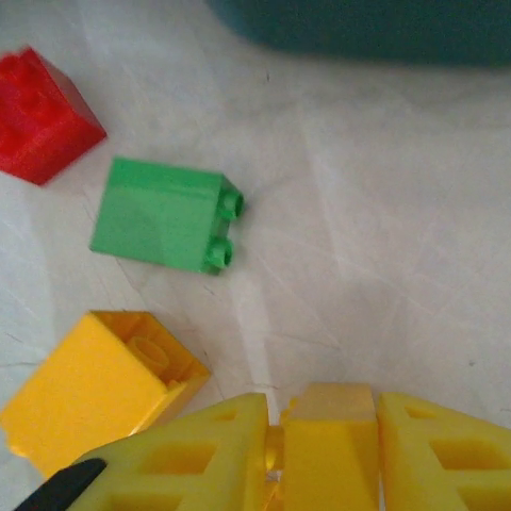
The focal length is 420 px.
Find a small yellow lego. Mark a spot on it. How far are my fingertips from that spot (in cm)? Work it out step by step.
Where the fingertips would meet: pixel (321, 414), depth ≈ 9.3 cm
Small yellow lego: pixel (327, 447), depth ≈ 7.7 cm
Forward = object depth − fingertip depth = 7.7 − 9.3 = -1.6 cm
Right of the fingertips ≈ 0.1 cm
Down from the fingertips ≈ 0.0 cm
Distance = √(forward² + right² + down²) = √((-1.6)² + 0.1² + 0.0²) = 1.6 cm
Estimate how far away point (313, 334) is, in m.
0.134
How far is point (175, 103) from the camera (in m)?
0.151
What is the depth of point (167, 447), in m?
0.070
